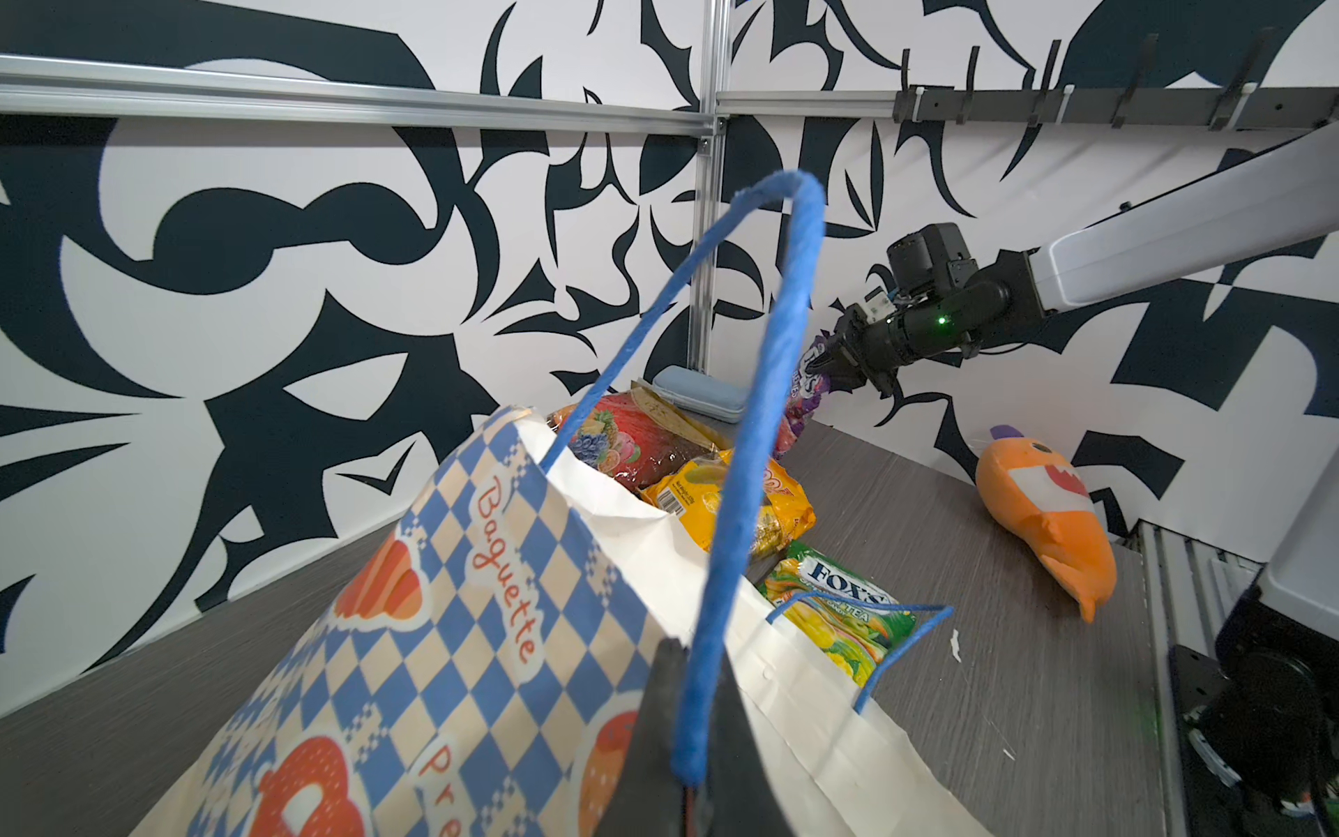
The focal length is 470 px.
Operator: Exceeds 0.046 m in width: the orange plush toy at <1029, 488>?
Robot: Yes.
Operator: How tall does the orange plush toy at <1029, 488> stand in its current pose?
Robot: 0.094 m.
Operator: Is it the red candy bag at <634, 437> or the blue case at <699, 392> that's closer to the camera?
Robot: The red candy bag.
